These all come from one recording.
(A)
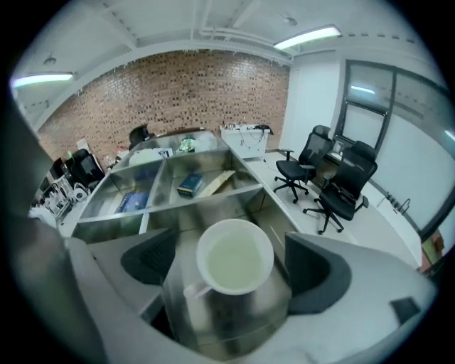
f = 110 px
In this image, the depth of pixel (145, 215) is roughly 14.7 centimeters.
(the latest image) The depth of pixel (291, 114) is 229.4 centimeters.
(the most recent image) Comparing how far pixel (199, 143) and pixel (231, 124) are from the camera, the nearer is pixel (199, 143).
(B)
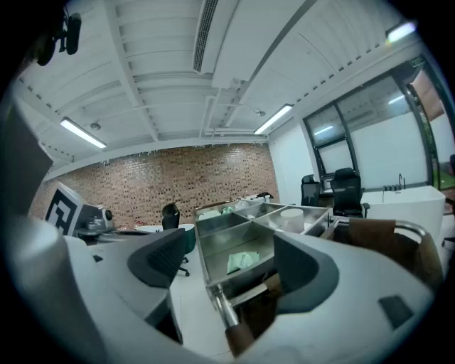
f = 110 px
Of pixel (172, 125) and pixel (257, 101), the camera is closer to pixel (257, 101).
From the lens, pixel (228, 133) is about 300.4 centimeters away.
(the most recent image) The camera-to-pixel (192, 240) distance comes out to 217.8 centimeters.
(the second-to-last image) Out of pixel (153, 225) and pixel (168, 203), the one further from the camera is pixel (168, 203).
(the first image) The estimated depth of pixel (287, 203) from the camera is 152.7 centimeters.
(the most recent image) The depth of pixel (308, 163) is 228.5 centimeters.
